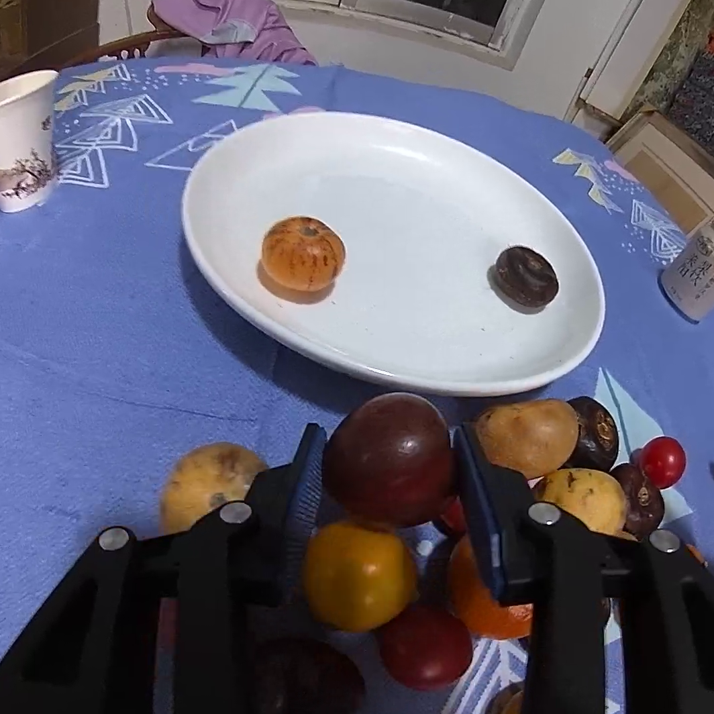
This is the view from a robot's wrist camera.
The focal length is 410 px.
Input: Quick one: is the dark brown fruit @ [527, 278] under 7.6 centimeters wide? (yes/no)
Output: Yes.
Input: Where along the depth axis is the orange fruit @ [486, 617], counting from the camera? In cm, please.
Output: It's about 10.8 centimeters away.
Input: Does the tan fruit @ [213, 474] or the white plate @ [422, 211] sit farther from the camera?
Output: Probably the white plate.
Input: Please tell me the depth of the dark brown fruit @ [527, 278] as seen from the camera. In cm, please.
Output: The dark brown fruit @ [527, 278] sits about 22.9 centimeters away.
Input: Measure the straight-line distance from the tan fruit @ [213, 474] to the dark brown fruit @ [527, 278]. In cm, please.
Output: Somewhere around 19.2 centimeters.
